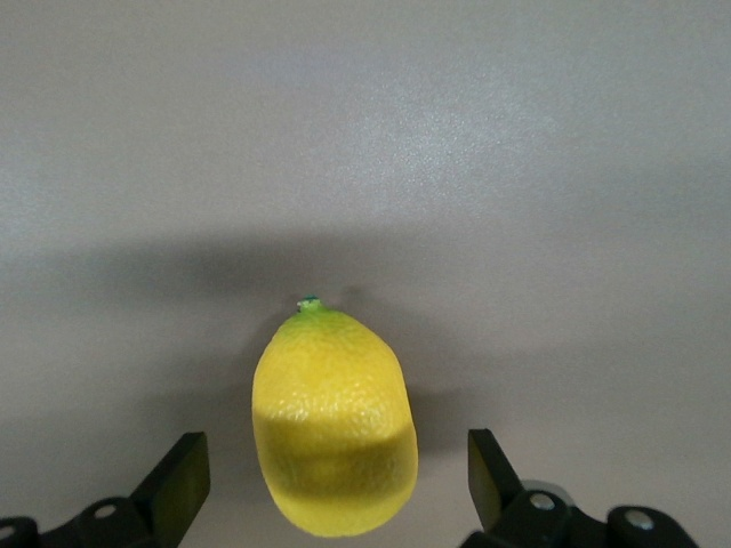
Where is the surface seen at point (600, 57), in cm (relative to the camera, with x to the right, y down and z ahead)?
(9.6, -9.1, 18.2)

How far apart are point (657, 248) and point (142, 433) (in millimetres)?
249

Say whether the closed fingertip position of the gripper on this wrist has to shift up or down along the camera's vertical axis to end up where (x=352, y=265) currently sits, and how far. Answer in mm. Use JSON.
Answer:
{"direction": "up", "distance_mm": 64}

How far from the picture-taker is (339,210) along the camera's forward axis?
18.9cm

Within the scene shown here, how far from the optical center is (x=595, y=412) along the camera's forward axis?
0.681 feet

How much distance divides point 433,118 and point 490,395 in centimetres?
12.7

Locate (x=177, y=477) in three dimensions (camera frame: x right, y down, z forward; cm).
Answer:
(-5.4, 5.8, 12.5)

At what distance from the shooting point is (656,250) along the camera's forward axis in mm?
196

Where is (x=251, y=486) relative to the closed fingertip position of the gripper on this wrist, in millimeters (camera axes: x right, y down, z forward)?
(-44, 41, 45)

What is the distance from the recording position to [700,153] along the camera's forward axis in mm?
189

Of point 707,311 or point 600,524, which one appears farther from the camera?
point 707,311

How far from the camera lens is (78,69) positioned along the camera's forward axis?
177 millimetres

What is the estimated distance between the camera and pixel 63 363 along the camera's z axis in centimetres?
19.6

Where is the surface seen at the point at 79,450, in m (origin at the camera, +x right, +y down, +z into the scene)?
(-0.134, 0.081, 0.203)

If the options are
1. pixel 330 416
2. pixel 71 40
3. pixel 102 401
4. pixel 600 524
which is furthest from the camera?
pixel 102 401

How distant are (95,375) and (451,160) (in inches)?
7.24

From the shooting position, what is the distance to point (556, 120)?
18.5cm

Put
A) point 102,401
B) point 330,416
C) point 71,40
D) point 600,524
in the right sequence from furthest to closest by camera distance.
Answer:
point 102,401 → point 71,40 → point 330,416 → point 600,524

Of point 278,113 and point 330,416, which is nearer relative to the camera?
point 330,416

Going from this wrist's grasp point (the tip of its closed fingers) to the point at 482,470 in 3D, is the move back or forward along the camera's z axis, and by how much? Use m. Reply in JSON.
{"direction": "back", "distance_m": 0.033}

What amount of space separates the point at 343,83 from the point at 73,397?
0.18 m

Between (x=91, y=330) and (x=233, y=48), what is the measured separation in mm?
135

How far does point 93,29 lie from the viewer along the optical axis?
0.17 meters

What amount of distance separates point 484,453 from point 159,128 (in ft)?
0.57

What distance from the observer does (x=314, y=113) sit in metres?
0.18

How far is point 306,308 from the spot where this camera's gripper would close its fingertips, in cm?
5.1
